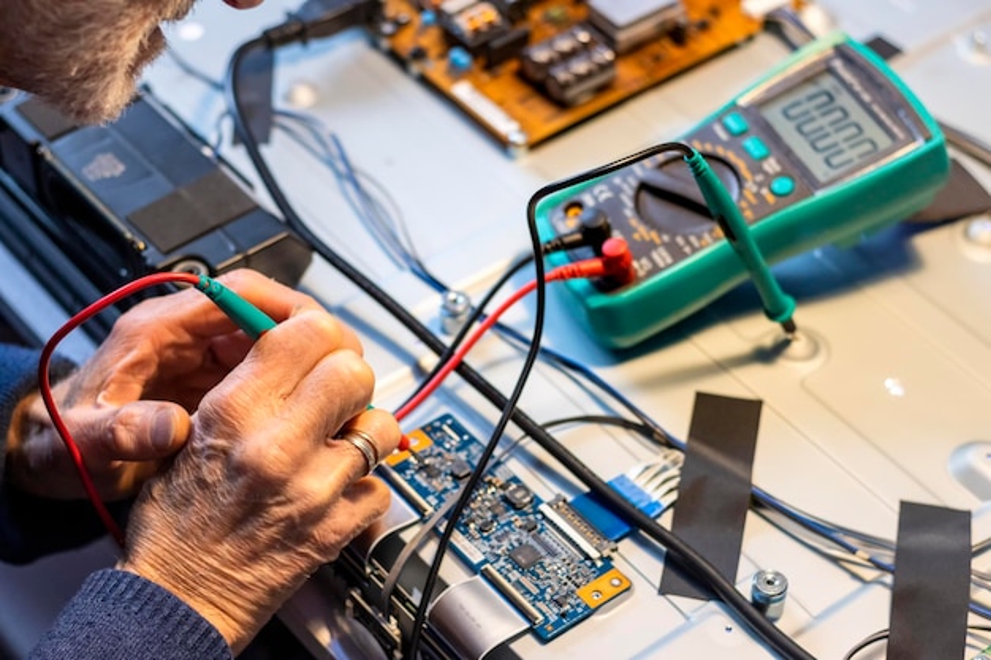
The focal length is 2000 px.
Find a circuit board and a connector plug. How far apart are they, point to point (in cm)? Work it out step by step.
Circuit board: pixel (510, 532), depth: about 77.1 cm
Connector plug: pixel (602, 265), depth: about 81.8 cm
Gap across the image: about 11.1 cm
Depth gap = 81.8 - 77.1 = 4.7 cm
Distance = sqrt(gap across the image^2 + depth gap^2) = sqrt(11.1^2 + 4.7^2) = 12.1 cm
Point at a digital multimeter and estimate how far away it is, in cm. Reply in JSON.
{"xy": [774, 178], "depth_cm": 84.1}
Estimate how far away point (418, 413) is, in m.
0.822
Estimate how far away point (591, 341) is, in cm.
85.1
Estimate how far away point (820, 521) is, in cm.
77.8
